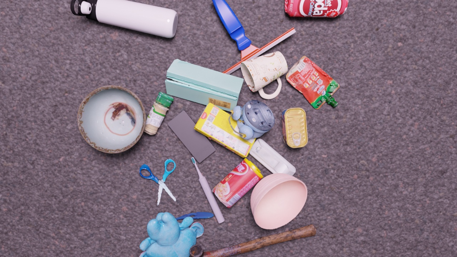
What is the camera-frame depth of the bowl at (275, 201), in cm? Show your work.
Edges: (250, 201), (305, 201)
Actual size parallel to the image plane ≈ 14.0 cm
Apparent size = 305 - 250 = 55 px
Focal length ≈ 330 px
Depth = focal length * actual size / apparent size = 330 * 14.0 / 55 = 84.0 cm
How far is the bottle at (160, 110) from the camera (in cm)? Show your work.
Edges: (167, 94), (147, 133)
Actual size parallel to the image plane ≈ 11.3 cm
Apparent size = sqrt((167 - 147)^2 + (133 - 94)^2) = 44 px
Depth = focal length * actual size / apparent size = 330 * 11.3 / 44 = 84.8 cm
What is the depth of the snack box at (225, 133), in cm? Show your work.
Edges: (200, 115), (252, 145)
Actual size parallel to the image plane ≈ 15.2 cm
Apparent size = sqrt((252 - 200)^2 + (145 - 115)^2) = 60 px
Depth = focal length * actual size / apparent size = 330 * 15.2 / 60 = 83.6 cm
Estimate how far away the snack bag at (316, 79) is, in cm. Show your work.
Edges: (294, 64), (336, 106)
Actual size parallel to the image plane ≈ 15.2 cm
Apparent size = sqrt((336 - 294)^2 + (106 - 64)^2) = 59 px
Depth = focal length * actual size / apparent size = 330 * 15.2 / 59 = 85.0 cm
